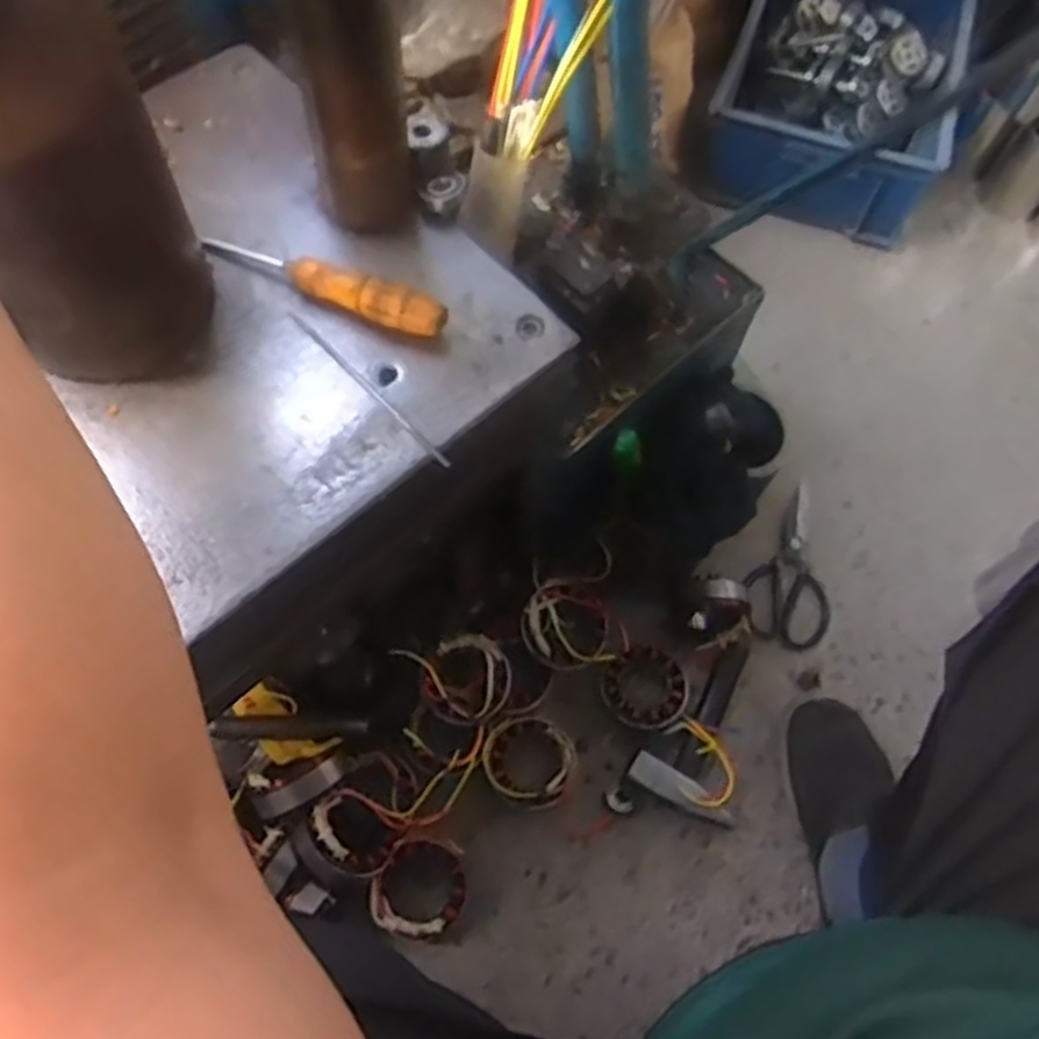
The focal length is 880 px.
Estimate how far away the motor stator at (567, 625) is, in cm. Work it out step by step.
Opposite edges: (520, 625), (609, 625)
Physical size: about 9.0 cm
Apparent size = 609 - 520 = 89 px
Distance from the camera = focal length * physical size / apparent size = 880 * 9.0 / 89 = 89.0 cm
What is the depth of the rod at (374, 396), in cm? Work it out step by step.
Opposite edges: (292, 312), (449, 467)
Physical size: about 14.5 cm
Apparent size = sqrt((449 - 292)^2 + (467 - 312)^2) = 221 px
Distance from the camera = focal length * physical size / apparent size = 880 * 14.5 / 221 = 57.7 cm
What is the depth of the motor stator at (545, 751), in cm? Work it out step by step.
Opposite edges: (480, 761), (576, 761)
Physical size: about 9.6 cm
Apparent size = 576 - 480 = 96 px
Distance from the camera = focal length * physical size / apparent size = 880 * 9.6 / 96 = 88.0 cm
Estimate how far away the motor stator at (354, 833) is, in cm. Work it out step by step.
Opposite edges: (372, 801), (306, 868)
Physical size: about 8.6 cm
Apparent size = sqrt((372 - 306)^2 + (868 - 801)^2) = 94 px
Distance from the camera = focal length * physical size / apparent size = 880 * 8.6 / 94 = 80.5 cm
